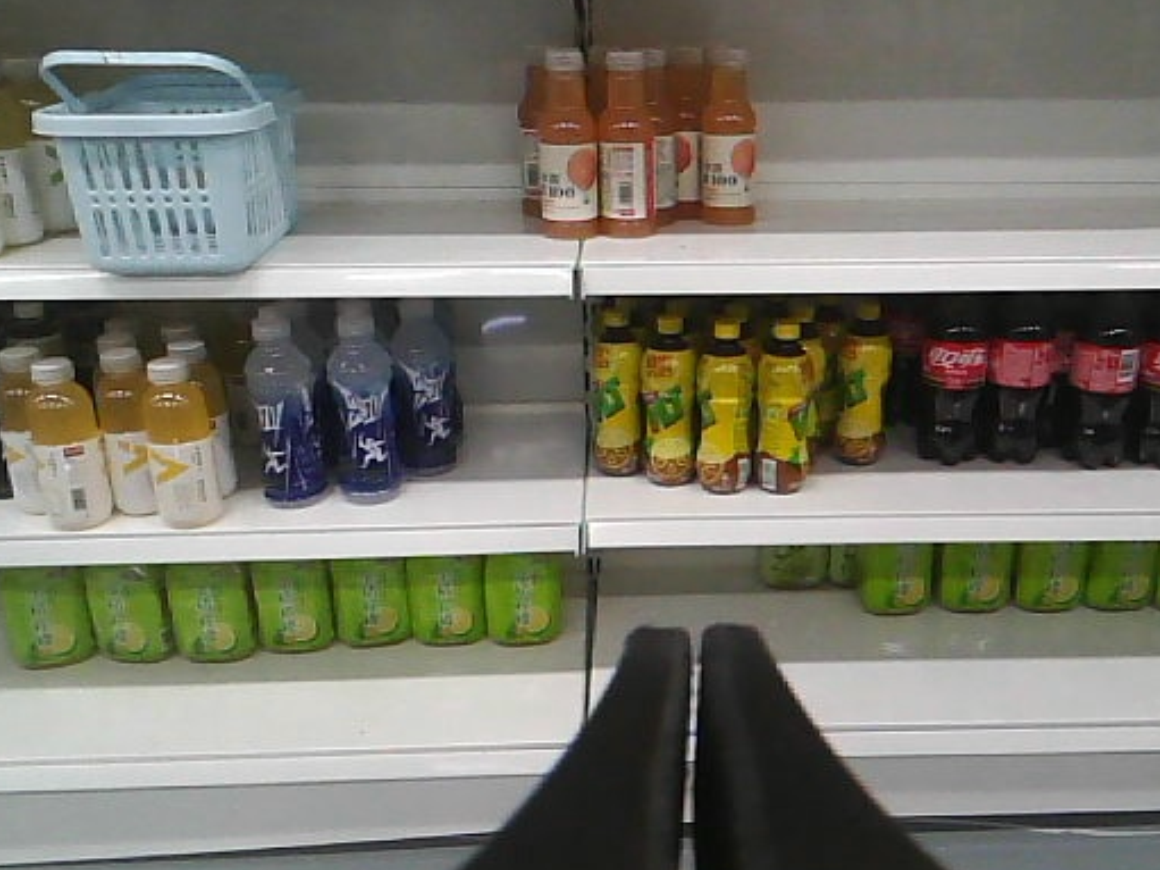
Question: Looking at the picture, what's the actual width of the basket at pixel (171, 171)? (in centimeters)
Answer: Around 23.2 centimeters

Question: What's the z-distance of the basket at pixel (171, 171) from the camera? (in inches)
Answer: Around 41.5 inches

